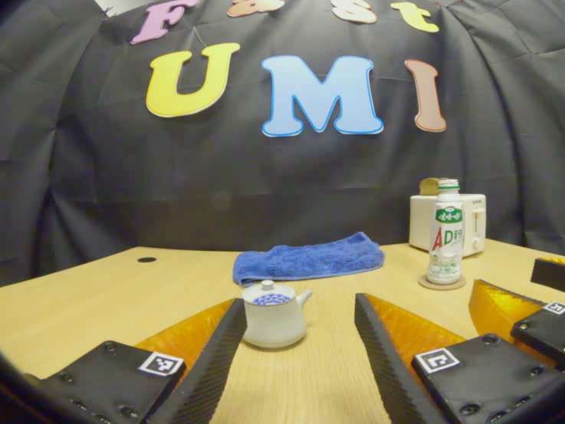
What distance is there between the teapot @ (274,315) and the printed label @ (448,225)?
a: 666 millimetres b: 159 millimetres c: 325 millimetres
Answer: c
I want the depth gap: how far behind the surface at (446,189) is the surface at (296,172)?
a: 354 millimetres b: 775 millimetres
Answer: a
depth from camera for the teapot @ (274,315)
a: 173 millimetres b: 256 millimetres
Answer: b
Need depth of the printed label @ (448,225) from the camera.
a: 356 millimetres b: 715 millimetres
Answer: a
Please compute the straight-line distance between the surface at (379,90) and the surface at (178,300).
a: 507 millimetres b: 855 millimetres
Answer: b
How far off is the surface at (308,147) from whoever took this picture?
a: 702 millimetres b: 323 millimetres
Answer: a
